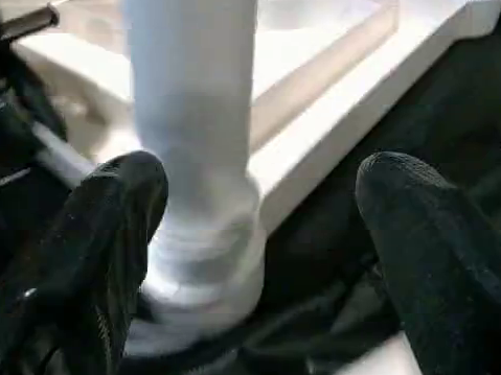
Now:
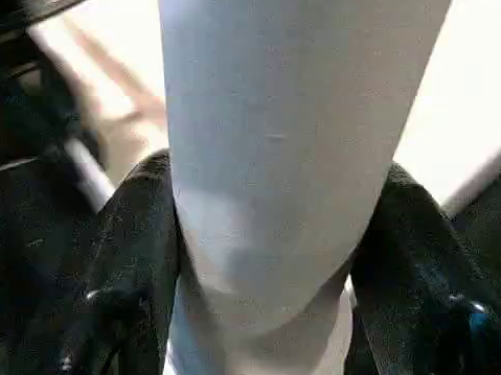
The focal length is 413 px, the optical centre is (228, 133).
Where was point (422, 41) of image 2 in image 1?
out of view
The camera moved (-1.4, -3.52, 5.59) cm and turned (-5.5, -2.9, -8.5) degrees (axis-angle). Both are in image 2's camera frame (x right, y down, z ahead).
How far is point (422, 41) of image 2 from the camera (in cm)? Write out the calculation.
Match in image 1: out of view, so can't triangulate
Depth by eye: about 5.0 cm
